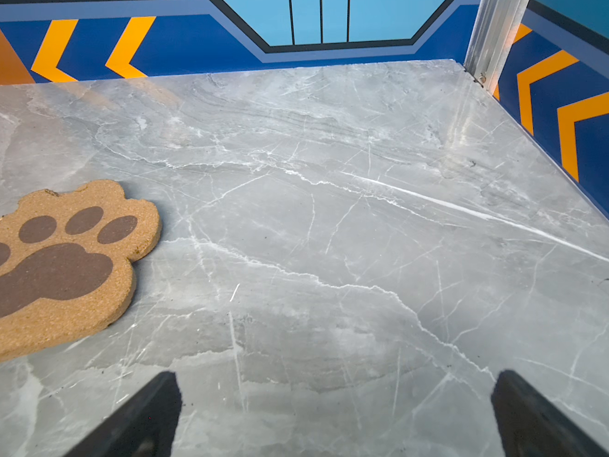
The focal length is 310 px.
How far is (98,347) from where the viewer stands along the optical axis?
19.1 cm

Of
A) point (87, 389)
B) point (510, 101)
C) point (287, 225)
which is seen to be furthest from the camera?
point (510, 101)

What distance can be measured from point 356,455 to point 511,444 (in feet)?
0.273

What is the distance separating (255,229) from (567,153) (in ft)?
1.141

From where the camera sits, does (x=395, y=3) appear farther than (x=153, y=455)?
Yes

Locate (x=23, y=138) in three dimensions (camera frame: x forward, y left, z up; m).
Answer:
(0.322, 0.261, 0.081)

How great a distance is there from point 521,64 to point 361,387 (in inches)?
16.61

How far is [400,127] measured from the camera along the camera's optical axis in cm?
30.1

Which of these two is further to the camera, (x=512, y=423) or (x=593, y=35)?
(x=593, y=35)

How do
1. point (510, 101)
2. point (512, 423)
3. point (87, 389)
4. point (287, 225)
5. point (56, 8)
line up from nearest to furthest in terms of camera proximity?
point (512, 423) < point (87, 389) < point (287, 225) < point (56, 8) < point (510, 101)

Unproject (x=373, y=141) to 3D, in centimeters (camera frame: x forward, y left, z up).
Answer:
(28.9, -6.7, 7.8)

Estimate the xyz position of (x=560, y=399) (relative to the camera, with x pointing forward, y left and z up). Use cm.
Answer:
(15.0, -13.2, -8.2)

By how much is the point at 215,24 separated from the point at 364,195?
0.293 metres

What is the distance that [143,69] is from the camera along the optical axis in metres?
0.416

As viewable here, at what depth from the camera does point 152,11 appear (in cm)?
37.0

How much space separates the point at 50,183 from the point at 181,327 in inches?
7.19

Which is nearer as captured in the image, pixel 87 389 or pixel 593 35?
pixel 87 389

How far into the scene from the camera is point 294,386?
0.167 metres

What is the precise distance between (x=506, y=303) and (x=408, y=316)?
0.208 feet

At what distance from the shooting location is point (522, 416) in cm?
7.7

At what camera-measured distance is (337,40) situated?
40.1 centimetres

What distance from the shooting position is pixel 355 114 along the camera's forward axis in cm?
32.1

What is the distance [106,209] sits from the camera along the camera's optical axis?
24.0 cm
